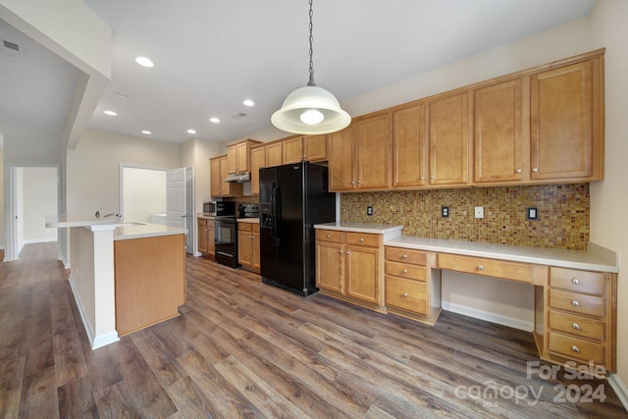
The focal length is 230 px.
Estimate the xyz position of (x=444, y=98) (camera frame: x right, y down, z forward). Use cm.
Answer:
(133, -113, 238)

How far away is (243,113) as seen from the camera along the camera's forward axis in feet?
13.4

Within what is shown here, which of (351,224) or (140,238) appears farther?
(351,224)

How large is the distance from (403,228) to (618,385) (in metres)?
1.90

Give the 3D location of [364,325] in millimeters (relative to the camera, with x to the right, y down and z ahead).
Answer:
(513, 1176, 2369)

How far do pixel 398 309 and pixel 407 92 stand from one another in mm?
2609

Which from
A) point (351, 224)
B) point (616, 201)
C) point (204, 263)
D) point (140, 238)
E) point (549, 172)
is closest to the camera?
point (616, 201)

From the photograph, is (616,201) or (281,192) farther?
(281,192)

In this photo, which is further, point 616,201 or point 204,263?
point 204,263

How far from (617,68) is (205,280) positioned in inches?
189

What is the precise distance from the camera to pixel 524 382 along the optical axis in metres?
1.61

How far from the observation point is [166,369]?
1.74 m

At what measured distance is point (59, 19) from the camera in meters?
1.65

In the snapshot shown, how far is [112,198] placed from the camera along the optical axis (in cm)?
513

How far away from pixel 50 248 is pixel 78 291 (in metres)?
5.48

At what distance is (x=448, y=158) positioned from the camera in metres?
2.36

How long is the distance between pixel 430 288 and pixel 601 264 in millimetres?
1149

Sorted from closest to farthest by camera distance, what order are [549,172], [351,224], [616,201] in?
1. [616,201]
2. [549,172]
3. [351,224]

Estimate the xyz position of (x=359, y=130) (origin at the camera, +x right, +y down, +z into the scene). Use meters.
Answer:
(0.59, -1.01, 3.00)

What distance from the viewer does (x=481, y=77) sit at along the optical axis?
2459 millimetres

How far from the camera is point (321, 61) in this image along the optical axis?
2.58m

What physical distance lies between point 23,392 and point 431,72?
4506 mm

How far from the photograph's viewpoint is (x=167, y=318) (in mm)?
2467
